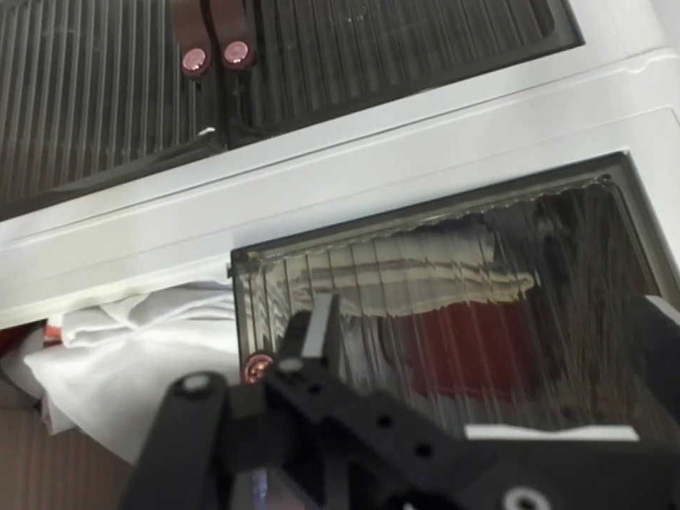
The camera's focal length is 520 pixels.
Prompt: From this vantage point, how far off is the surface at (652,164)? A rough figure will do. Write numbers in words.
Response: two hundred twenty-one millimetres

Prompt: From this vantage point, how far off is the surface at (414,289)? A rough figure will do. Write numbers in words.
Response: two hundred sixty-five millimetres

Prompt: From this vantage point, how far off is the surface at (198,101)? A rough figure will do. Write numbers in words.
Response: three hundred ten millimetres

